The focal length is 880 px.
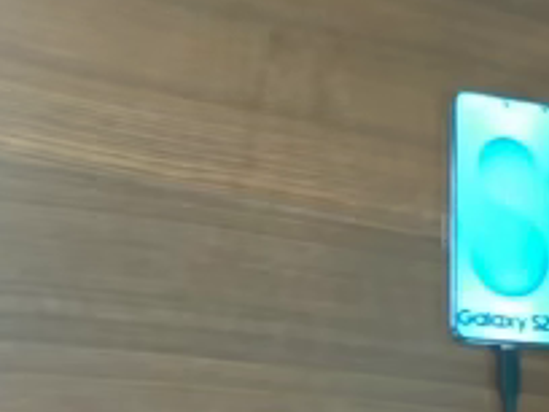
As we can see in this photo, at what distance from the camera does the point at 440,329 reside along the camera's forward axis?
0.473 metres

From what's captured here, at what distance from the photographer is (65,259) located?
433 mm

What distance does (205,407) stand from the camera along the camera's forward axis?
1.422ft

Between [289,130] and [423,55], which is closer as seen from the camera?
[289,130]

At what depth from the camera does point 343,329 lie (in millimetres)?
459

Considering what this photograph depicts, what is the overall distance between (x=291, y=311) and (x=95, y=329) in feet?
0.320

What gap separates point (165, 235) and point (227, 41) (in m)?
0.114

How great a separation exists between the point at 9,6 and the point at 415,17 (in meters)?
0.229

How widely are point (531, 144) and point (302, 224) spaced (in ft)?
0.497

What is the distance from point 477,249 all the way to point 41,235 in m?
0.231

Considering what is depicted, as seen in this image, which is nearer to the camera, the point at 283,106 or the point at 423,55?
the point at 283,106

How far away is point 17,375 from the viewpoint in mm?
416

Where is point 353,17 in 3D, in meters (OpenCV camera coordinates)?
(0.047, -0.111, 0.506)

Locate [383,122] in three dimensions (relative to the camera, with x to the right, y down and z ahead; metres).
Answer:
(0.063, -0.048, 0.494)

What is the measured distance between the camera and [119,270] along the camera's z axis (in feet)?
1.439

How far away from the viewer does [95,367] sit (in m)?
0.425

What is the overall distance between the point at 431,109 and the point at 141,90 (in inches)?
6.57

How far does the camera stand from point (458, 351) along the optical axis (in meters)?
0.473

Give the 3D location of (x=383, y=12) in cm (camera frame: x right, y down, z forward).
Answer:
(6.5, -11.6, 51.2)

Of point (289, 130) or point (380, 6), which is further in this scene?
point (380, 6)

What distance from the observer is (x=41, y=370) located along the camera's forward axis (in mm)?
419
